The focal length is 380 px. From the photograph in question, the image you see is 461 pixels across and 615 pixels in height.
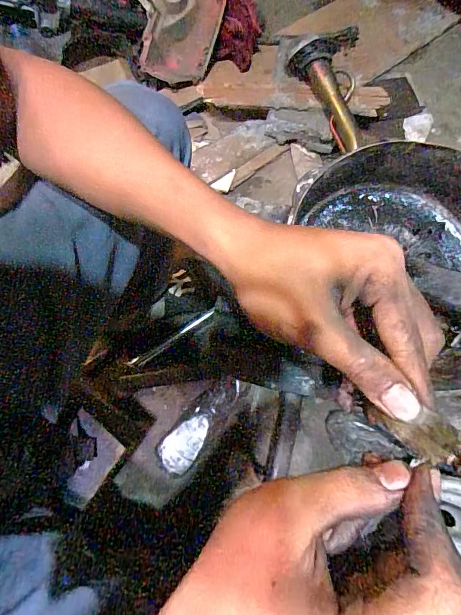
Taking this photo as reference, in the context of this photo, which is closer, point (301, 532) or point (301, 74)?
point (301, 532)

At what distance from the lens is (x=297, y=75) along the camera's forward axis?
739 millimetres

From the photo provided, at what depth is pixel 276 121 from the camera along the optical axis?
756 mm

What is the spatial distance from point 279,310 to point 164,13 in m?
0.836

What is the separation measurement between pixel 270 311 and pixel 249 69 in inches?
34.41

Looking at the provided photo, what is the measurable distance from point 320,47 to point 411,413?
0.767m

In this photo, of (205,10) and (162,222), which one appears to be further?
(205,10)

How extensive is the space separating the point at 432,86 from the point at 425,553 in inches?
44.83

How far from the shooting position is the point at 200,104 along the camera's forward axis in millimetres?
761

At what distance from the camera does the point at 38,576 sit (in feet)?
1.243

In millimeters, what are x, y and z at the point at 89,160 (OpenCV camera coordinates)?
(-105, -112, 252)

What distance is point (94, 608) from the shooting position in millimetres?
374

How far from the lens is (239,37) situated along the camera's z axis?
779 millimetres

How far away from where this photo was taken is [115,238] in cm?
38.4

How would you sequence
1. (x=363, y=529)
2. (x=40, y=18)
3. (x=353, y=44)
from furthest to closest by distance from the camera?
(x=353, y=44) → (x=40, y=18) → (x=363, y=529)

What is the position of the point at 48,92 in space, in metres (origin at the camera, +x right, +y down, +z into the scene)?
(-0.136, -0.162, 0.241)

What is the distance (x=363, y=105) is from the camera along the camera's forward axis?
0.764 meters

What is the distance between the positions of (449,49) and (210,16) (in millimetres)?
673

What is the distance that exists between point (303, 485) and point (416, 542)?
0.152ft

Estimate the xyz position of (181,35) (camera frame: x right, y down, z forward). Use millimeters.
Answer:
(-111, -623, 726)

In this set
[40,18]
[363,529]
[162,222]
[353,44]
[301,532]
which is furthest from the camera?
[353,44]

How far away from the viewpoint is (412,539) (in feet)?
0.579

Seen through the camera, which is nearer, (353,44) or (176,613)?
(176,613)
